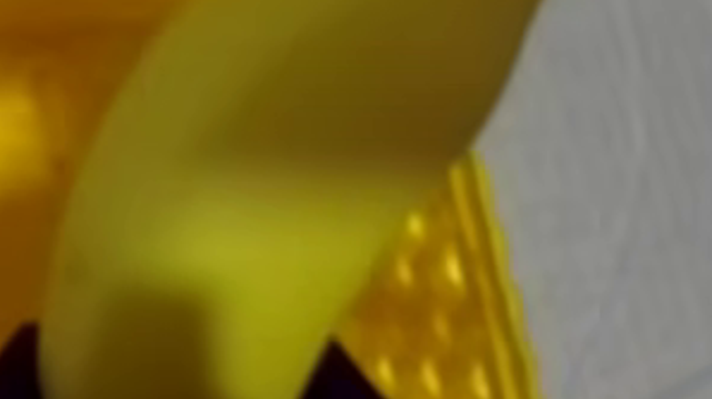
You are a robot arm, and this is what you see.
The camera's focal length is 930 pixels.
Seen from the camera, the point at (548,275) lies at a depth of 33.1 centimetres.
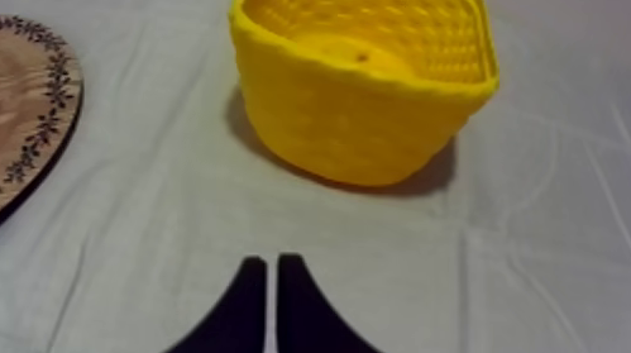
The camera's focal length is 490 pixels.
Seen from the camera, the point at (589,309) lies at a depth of 32.3 centimetres.
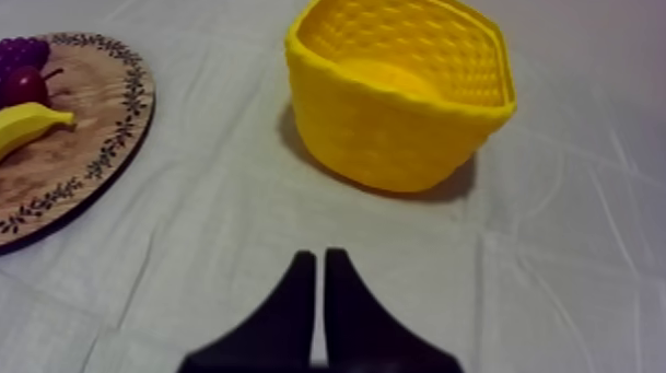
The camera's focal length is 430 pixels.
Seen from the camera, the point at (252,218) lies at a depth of 31.4 centimetres.
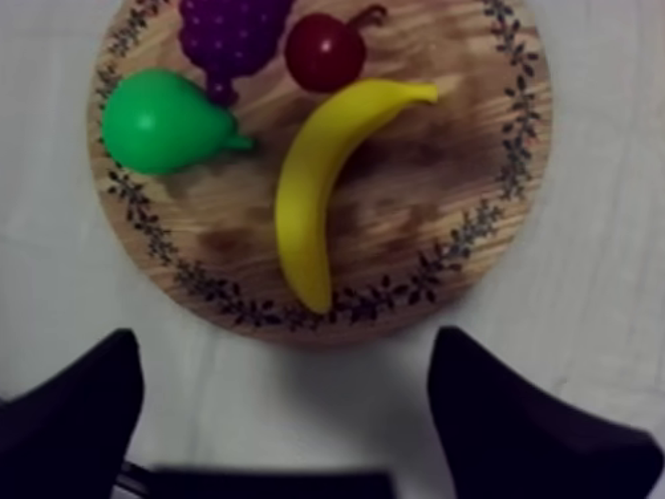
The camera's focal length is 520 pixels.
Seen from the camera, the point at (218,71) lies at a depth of 28.2 centimetres.
